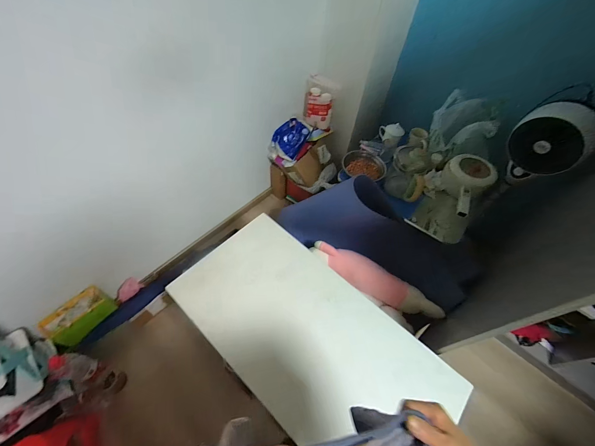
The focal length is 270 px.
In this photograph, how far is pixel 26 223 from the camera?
1125 mm

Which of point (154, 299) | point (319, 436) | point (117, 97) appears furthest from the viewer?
point (117, 97)

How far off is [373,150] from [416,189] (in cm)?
34.8

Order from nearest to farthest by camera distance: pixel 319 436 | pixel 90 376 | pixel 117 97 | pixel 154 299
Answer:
pixel 319 436, pixel 90 376, pixel 154 299, pixel 117 97

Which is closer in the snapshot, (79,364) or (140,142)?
(79,364)

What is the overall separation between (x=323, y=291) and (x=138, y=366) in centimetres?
93.2

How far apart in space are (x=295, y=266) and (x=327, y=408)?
49.6cm

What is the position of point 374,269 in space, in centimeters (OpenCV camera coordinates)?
(36.6, 21.9, 127.1)

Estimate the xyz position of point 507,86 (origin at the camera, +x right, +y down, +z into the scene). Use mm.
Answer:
(802, -522, 1026)

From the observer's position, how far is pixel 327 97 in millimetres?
1366

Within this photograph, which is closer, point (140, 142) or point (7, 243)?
point (7, 243)

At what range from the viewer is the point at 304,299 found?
40.57 inches

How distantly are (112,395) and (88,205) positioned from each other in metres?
0.901

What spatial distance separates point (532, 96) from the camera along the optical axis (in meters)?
0.975

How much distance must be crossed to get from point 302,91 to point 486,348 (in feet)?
5.473

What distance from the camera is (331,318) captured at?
1001 mm

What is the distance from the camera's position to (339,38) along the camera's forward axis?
49.87 inches

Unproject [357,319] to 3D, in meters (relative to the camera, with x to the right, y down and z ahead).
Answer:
(0.220, 0.352, 0.982)

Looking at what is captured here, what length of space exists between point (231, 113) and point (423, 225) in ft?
4.063

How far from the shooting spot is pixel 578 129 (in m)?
0.810

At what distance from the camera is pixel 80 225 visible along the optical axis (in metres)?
1.319

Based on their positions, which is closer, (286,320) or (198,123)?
(286,320)

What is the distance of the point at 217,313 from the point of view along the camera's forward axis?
3.312ft
